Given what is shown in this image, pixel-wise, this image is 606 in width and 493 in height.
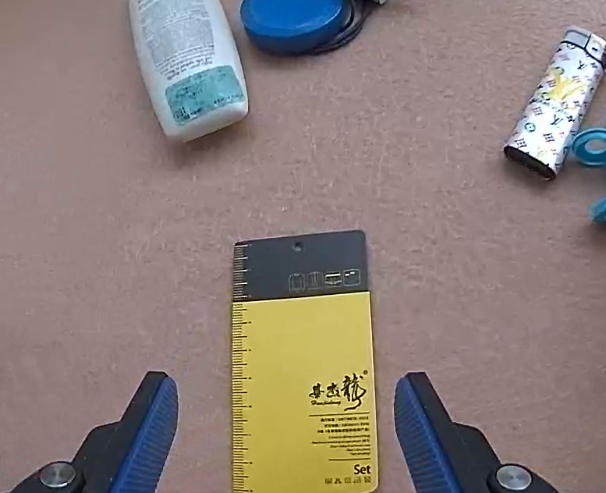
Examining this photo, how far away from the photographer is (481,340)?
0.500 ft

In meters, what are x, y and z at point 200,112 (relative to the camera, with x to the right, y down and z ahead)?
(-0.042, -0.055, 0.189)

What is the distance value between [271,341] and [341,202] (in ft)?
0.191

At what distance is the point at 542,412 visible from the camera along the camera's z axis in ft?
0.456

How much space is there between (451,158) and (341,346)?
3.26 inches

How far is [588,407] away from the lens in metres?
0.135

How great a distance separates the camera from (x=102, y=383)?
17.6 centimetres

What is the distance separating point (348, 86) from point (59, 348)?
169 mm

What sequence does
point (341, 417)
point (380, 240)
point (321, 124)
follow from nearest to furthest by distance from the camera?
point (341, 417) < point (380, 240) < point (321, 124)

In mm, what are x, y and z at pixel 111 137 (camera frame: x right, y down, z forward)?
(-94, -54, 221)

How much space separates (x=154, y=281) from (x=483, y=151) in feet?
0.459

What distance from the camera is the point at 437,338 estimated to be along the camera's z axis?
156mm

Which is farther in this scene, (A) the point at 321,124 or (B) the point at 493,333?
(A) the point at 321,124

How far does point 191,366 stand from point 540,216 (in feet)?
0.460

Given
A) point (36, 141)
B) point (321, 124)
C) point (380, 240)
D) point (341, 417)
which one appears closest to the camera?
point (341, 417)

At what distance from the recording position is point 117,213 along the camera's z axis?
0.667 feet

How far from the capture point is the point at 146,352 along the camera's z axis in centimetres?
17.7

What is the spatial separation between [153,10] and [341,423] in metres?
0.204

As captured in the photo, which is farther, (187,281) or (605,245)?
(187,281)

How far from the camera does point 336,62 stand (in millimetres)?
207

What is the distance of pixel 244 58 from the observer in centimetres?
22.0

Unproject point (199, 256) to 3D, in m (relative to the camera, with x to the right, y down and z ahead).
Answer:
(-0.041, 0.004, 0.187)
